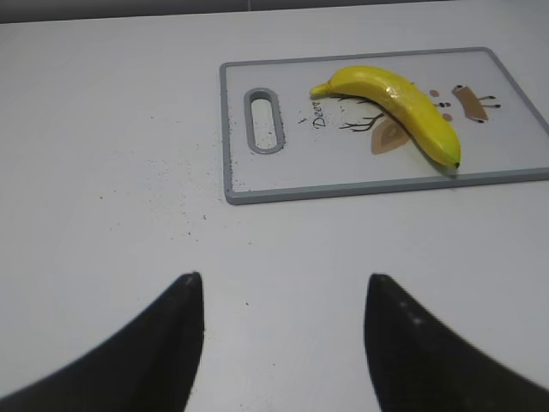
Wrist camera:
To center on the yellow plastic banana located at <399, 106>, the arm must translate right.
The grey-rimmed white plastic cutting board located at <360, 184> lies to the gripper's right.
Along the gripper's pointing direction, the grey-rimmed white plastic cutting board located at <360, 184> lies ahead of the fingertips by 30.4 cm.
In the pointing direction, the distance still to close between the jaws and the yellow plastic banana located at <399, 106> is 36.6 cm.
